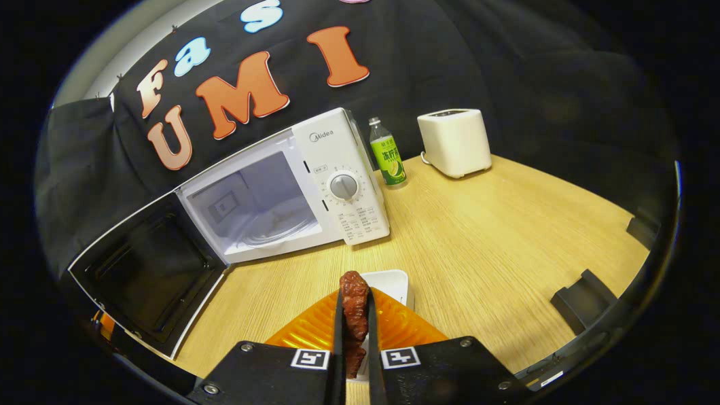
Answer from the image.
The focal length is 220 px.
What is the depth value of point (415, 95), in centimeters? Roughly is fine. 66 cm.
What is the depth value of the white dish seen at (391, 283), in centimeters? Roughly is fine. 23 cm.
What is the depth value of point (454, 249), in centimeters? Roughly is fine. 29 cm.
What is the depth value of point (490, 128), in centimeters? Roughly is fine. 69 cm.
